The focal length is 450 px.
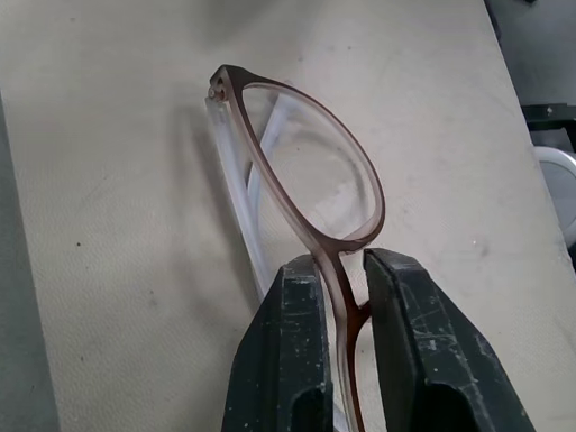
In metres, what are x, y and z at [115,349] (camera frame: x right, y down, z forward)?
(-0.041, 0.032, 0.105)

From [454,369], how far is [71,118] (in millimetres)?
111

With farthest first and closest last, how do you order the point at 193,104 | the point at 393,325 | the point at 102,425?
the point at 193,104
the point at 102,425
the point at 393,325

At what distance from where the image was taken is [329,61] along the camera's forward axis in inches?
5.75

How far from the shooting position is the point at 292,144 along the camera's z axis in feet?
0.435

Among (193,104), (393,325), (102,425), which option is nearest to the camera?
(393,325)

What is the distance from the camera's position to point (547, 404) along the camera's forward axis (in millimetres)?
124

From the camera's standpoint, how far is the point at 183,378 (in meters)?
0.106

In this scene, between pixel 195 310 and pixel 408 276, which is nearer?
pixel 408 276

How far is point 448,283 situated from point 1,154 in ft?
0.386

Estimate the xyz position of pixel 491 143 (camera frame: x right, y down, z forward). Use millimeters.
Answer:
(70, -25, 150)

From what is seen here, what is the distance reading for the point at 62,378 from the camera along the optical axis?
0.100 metres

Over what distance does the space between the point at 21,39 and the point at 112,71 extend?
1.00 inches

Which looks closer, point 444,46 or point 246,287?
point 246,287

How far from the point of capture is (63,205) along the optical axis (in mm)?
112

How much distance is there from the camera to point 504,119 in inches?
6.10

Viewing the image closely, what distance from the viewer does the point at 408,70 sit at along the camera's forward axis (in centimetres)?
15.2

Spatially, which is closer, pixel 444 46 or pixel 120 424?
pixel 120 424

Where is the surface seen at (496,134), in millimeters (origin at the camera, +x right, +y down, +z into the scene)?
(73, -29, 152)

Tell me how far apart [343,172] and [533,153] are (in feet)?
0.239

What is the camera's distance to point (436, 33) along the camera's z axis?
0.161 meters

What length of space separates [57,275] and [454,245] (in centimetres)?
11.0

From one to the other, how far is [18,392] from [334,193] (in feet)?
0.292
